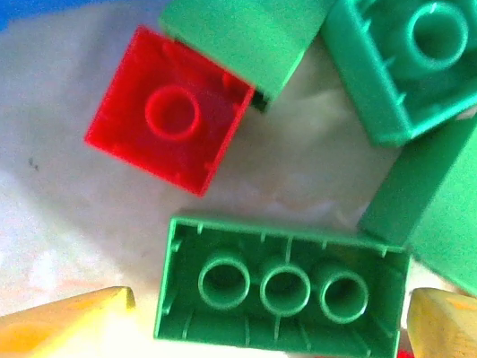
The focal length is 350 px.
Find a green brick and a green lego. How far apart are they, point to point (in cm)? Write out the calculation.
Green brick: at (252, 13), depth ~ 7.9 cm
Green lego: at (244, 284), depth ~ 9.2 cm
Difference in the image plane ~ 6.5 cm
Depth difference = 9.2 - 7.9 = 1.3 cm
Distance = sqrt(difference in the image plane**2 + depth difference**2) = sqrt(6.5**2 + 1.3**2) = 6.6 cm
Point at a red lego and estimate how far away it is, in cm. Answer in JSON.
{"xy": [172, 109], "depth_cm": 9.2}
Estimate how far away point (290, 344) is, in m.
0.09
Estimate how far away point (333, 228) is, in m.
0.12
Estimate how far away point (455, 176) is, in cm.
8.5
